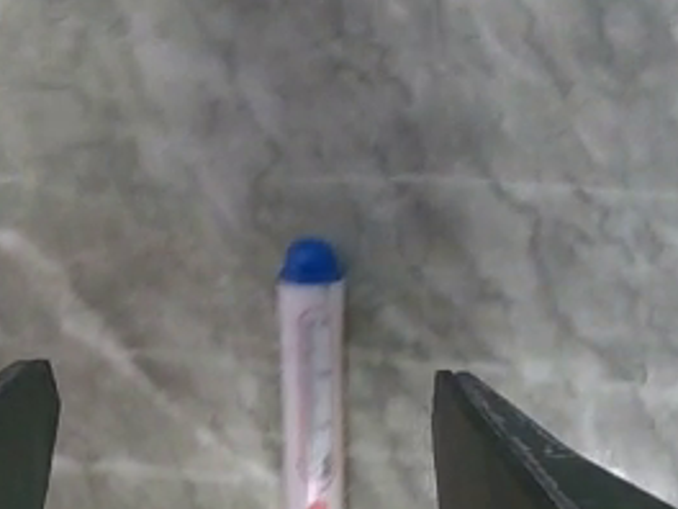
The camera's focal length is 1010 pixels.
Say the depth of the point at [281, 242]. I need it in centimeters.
19.1 centimeters.
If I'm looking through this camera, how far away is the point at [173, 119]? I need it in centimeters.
19.1 centimeters.
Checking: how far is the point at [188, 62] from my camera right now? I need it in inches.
7.4 inches.
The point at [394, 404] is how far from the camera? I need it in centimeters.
19.2 centimeters.
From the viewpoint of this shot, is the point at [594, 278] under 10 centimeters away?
Nope.
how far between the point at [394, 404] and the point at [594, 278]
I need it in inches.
1.7 inches.
